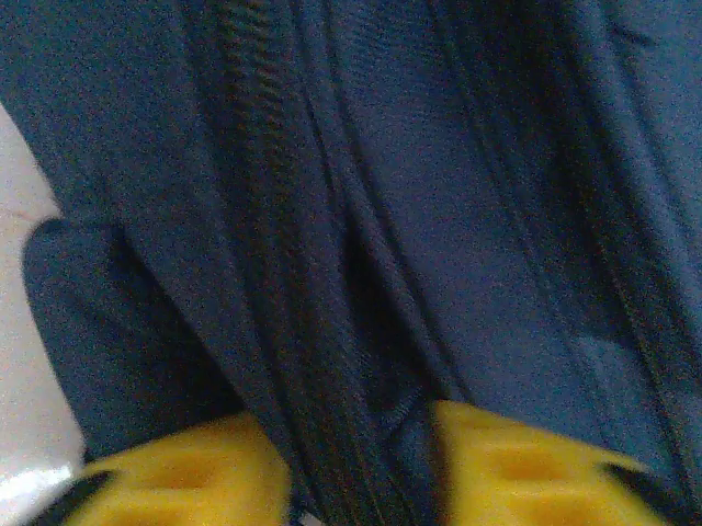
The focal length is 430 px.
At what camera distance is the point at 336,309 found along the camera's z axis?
71 mm

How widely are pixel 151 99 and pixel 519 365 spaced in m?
0.09

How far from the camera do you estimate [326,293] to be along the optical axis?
70 millimetres

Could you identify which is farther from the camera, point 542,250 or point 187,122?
point 542,250

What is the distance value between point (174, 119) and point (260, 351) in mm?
39

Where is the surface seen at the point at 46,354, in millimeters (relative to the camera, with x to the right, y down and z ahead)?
(-62, 19, 87)

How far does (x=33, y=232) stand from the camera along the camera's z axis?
8.1 cm

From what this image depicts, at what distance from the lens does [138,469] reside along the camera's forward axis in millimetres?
65

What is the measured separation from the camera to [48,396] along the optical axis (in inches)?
3.51

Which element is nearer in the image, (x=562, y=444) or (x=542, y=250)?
(x=562, y=444)

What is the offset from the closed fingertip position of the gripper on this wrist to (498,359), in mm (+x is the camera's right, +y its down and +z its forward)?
(32, -13, 4)

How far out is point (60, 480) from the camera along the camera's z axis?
9.3 centimetres

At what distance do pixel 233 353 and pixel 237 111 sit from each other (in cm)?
3.9

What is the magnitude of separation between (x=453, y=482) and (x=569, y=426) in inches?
2.28

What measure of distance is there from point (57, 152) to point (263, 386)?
5.5cm

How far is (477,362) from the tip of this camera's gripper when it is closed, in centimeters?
2.9

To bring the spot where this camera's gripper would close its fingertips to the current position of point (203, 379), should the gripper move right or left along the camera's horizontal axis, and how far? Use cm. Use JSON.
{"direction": "left", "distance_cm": 3.2}

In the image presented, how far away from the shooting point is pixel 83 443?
95 millimetres

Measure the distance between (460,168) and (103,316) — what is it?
0.242 ft

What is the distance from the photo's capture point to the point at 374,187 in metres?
0.08

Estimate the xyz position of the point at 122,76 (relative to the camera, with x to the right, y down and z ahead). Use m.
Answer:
(-0.036, -0.029, 0.068)

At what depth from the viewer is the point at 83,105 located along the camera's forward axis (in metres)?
0.07

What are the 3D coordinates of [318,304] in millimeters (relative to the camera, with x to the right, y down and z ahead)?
(-5, 7, 70)
